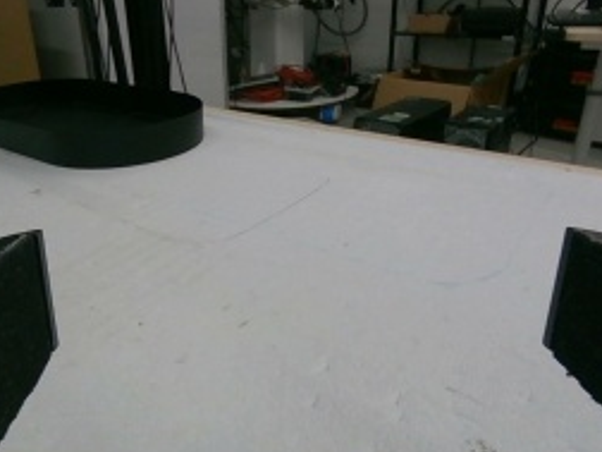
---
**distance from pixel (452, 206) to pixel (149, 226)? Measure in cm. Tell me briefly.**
18.7 cm

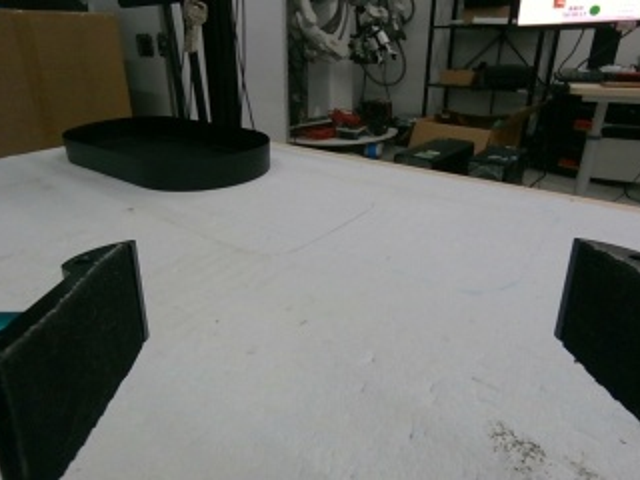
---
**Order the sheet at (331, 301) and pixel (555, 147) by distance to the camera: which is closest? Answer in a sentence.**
The sheet at (331, 301) is nearer the lens.

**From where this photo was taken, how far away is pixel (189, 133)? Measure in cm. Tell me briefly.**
About 59.1 cm.

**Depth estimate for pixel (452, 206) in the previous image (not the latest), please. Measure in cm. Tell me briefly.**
About 33.5 cm from the camera.

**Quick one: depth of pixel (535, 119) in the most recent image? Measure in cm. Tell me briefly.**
About 262.5 cm from the camera.

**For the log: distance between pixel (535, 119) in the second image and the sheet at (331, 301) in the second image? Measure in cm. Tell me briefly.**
280.5 cm

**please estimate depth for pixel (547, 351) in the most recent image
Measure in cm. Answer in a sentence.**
The depth is 20.5 cm.

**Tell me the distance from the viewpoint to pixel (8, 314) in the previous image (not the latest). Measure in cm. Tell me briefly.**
Approximately 7.2 cm.

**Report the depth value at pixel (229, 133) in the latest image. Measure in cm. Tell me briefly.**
Approximately 53.9 cm.

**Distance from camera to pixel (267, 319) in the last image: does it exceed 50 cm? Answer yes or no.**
No.

